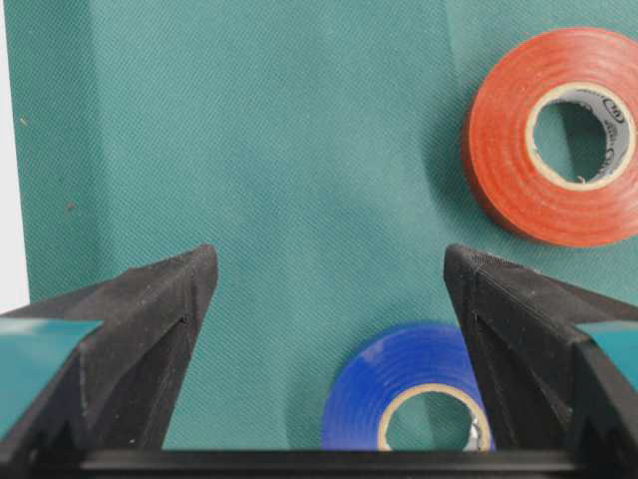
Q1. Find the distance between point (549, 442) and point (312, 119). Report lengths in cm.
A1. about 14.5 centimetres

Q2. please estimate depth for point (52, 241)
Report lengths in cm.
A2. about 23.3 centimetres

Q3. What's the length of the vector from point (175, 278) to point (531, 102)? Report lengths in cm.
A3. about 13.8 centimetres

